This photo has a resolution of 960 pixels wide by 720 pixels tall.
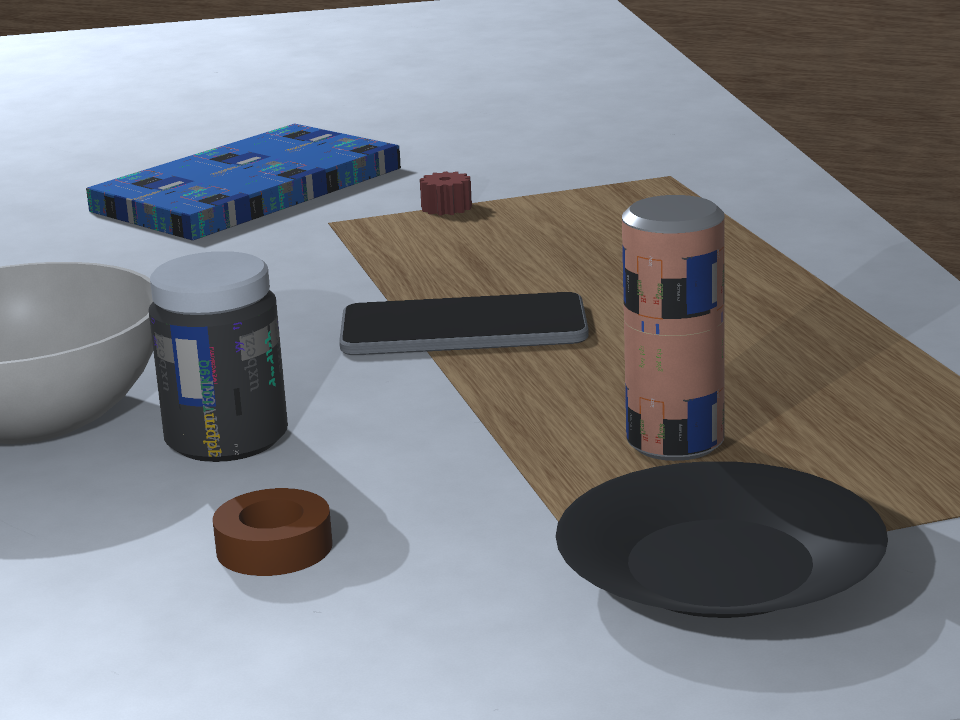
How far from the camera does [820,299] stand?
1234mm

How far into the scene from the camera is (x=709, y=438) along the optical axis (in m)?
1.02

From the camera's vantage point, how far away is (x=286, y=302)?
4.196ft

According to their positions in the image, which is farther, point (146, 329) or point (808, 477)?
point (146, 329)

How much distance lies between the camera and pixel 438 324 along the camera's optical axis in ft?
3.94

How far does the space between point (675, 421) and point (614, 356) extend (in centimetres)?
15.9

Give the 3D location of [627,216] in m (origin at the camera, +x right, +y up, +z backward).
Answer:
(0.076, 0.074, -0.988)

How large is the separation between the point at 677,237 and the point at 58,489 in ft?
1.17

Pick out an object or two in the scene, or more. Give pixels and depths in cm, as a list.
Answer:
- gear [445,193]: 143.3 cm

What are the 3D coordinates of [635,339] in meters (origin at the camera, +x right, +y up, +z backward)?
(0.081, 0.011, -1.002)

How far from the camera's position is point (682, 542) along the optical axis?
0.93m

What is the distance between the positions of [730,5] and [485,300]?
2784 mm

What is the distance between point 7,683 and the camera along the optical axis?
0.84 meters

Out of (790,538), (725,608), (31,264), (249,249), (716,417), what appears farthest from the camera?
(249,249)

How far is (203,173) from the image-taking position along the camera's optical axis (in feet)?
4.92

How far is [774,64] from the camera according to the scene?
12.783 ft

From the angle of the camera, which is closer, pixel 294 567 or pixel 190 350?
pixel 294 567

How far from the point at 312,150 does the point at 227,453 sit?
552 millimetres
